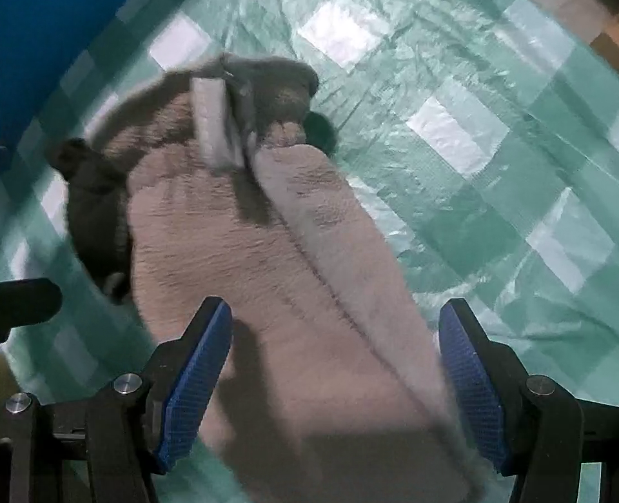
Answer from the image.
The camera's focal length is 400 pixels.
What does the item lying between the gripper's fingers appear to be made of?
It appears to be made of soft fabric.
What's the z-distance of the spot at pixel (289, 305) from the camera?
5.1 inches
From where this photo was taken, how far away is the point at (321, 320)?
5.2 inches
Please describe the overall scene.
A soft, pinkish-brown fabric item with a dark part at its left side lies on a shiny green and white checked covering. Two black gripper fingers with ridged blue pads reach in from the lower corners, one on either side of the fabric. Part of a blue object is visible in the upper left corner.
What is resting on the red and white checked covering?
The covering is green and white; a pinkish-brown fabric item rests on it.
